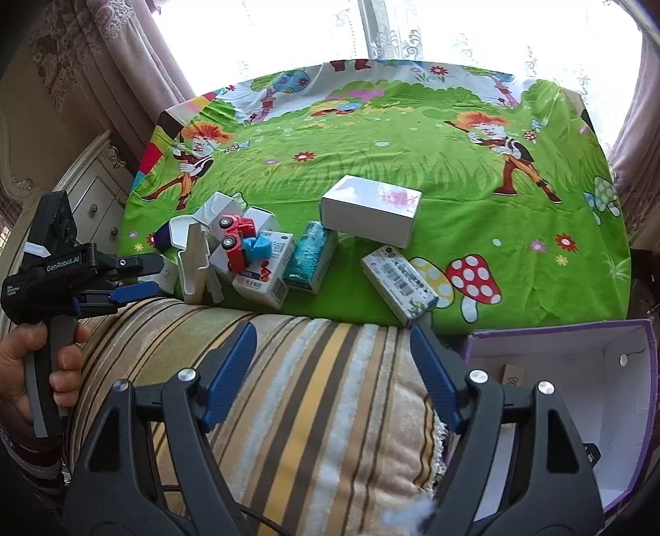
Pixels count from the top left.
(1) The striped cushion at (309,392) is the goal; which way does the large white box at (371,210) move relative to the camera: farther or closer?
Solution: closer
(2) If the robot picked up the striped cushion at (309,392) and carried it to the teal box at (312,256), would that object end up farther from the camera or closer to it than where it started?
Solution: farther
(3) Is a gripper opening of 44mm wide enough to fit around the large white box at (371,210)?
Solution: nope
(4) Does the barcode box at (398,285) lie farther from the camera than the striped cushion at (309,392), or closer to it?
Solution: farther
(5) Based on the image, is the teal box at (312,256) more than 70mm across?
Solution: nope
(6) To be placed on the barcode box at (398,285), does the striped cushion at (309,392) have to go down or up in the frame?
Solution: up
